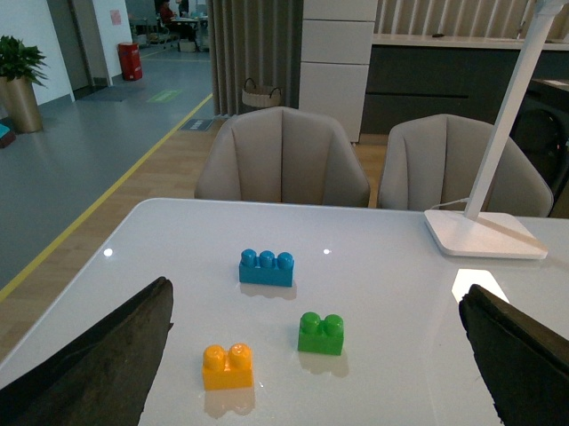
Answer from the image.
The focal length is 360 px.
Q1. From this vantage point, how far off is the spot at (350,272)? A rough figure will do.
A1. About 26 in

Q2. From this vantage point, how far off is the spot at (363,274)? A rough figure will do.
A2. About 26 in

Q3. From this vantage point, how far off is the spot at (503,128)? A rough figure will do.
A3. About 27 in

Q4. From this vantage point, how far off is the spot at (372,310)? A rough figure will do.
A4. About 23 in

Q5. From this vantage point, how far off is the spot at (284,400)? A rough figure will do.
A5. About 18 in

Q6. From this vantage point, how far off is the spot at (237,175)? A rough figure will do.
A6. About 38 in

